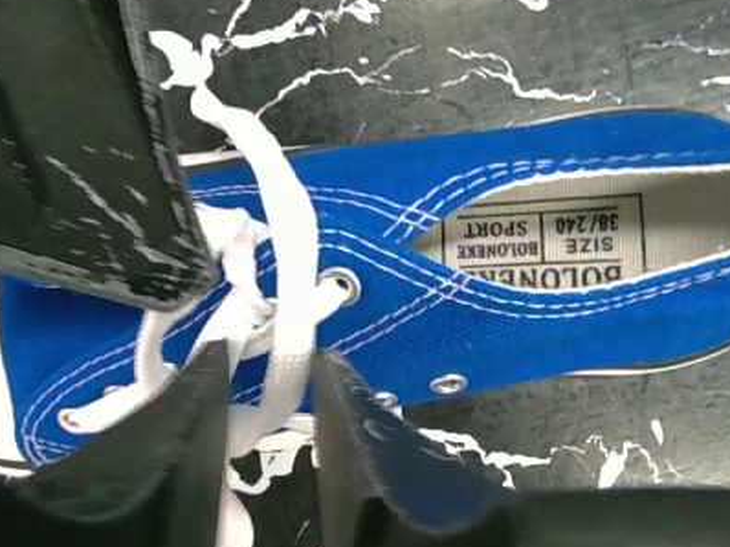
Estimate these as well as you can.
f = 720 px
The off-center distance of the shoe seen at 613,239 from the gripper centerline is 0.09 metres right.
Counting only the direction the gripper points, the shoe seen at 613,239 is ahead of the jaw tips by 0.04 metres.
